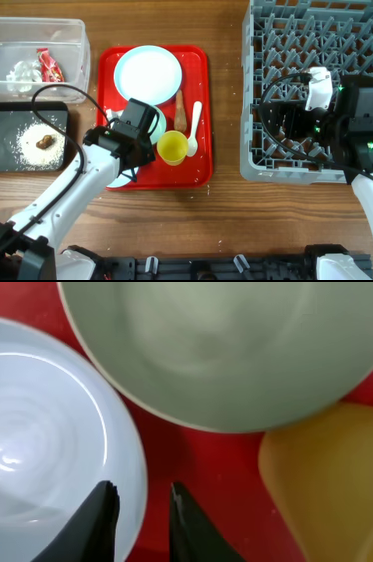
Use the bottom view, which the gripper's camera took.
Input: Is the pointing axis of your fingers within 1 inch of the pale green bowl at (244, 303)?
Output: nope
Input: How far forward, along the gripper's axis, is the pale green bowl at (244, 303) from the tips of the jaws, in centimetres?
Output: 8.3
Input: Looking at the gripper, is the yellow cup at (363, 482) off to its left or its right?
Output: right
